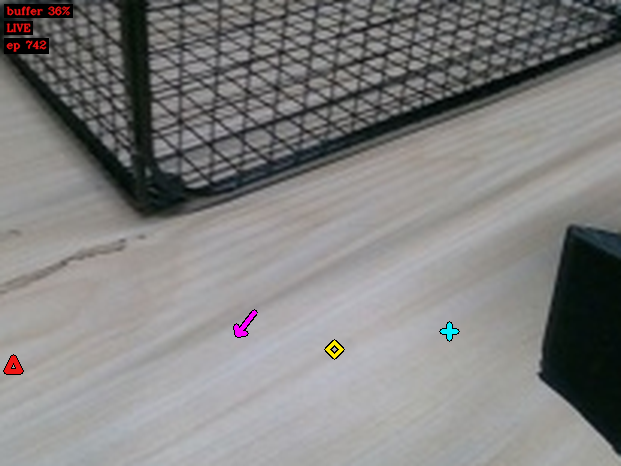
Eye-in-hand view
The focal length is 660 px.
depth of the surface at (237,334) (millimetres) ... 192
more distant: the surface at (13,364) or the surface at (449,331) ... surface at (449,331)
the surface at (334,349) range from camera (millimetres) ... 193
